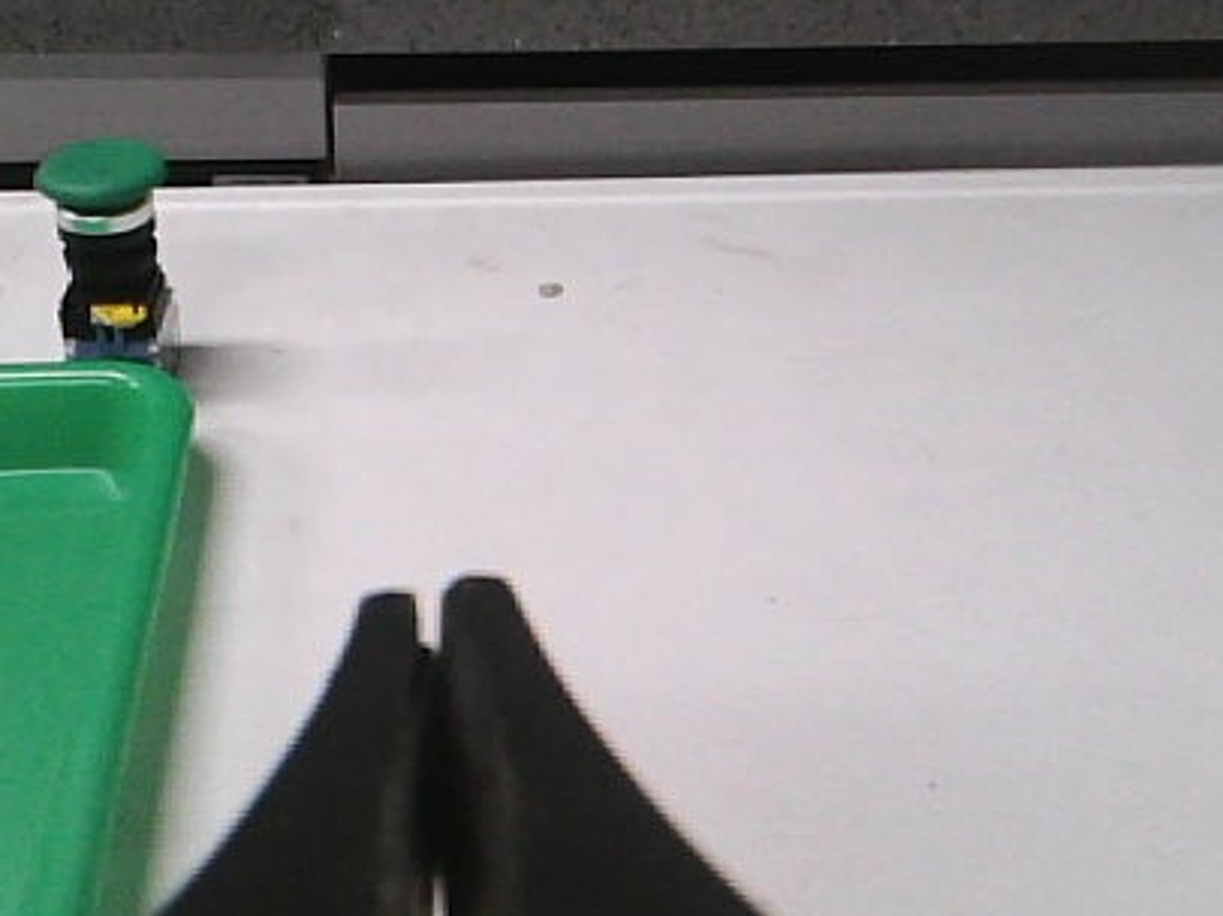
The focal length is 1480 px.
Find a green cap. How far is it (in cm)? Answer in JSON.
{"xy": [103, 176], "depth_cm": 43.1}
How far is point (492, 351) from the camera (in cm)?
48.7
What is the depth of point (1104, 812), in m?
0.319
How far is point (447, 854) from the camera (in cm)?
9.3
